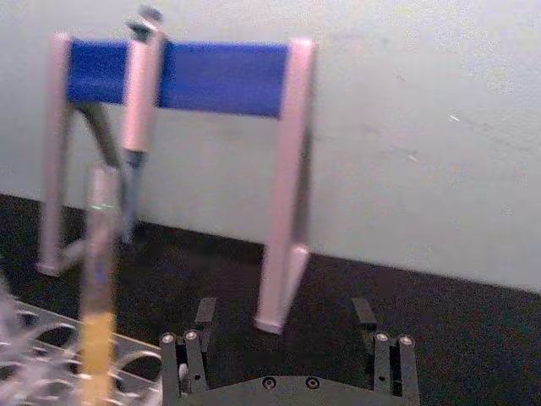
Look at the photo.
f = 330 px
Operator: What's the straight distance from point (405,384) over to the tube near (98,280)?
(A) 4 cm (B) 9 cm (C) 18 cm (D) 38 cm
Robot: (C)
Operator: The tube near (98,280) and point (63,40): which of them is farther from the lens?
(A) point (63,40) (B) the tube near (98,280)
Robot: (A)
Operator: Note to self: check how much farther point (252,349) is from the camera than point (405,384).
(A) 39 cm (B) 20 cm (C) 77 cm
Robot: (B)
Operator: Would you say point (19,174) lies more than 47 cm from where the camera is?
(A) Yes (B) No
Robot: (A)
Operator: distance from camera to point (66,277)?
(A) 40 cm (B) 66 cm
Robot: (A)
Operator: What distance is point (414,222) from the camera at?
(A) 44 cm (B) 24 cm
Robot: (A)
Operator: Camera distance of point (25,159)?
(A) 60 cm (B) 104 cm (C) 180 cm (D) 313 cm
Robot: (A)
